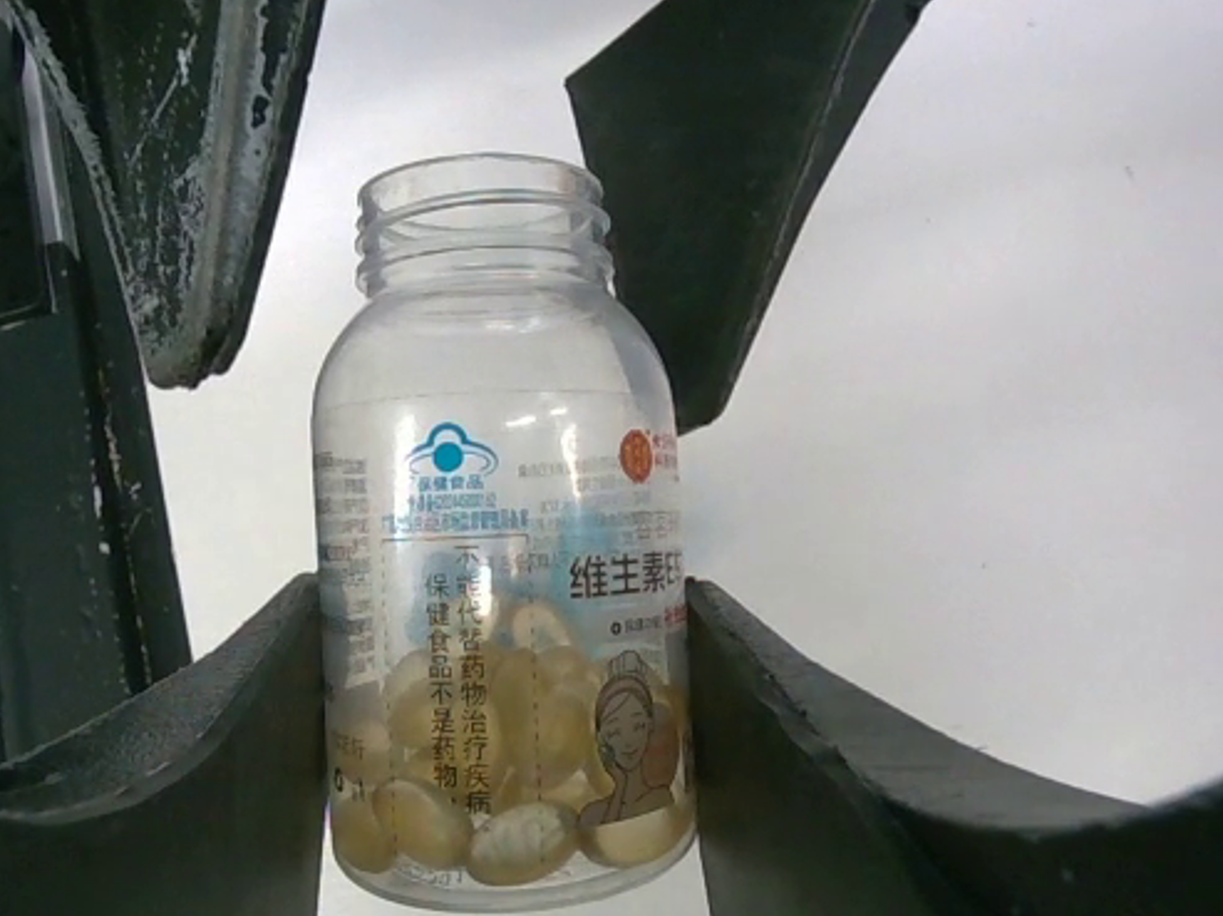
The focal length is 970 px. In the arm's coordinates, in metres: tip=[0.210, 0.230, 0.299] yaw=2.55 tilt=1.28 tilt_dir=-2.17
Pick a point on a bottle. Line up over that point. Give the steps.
Bottle: pixel (492, 410)
Going straight down, the gripper lands at: (514, 599)
Offset right in the picture ≈ -0.001 m
Offset up in the picture ≈ 0.011 m
Picture right, in the arm's axes = (cos(yaw), sin(yaw)) = (cos(2.55), sin(2.55)) = (-0.830, 0.558)
Picture up, in the arm's axes = (-sin(yaw), cos(yaw)) = (-0.558, -0.830)
Move = offset right × picture right + offset up × picture up = -0.001 × (-0.830, 0.558) + 0.011 × (-0.558, -0.830) = (-0.005, -0.010) m
New position = tip + move = (0.210, 0.230) + (-0.005, -0.010) = (0.205, 0.220) m
Length of the move = √((-0.005)² + (-0.010)²) = 0.011 m
Lined up to begin with (within 0.02 m)? 0.011 < 0.02, so yes
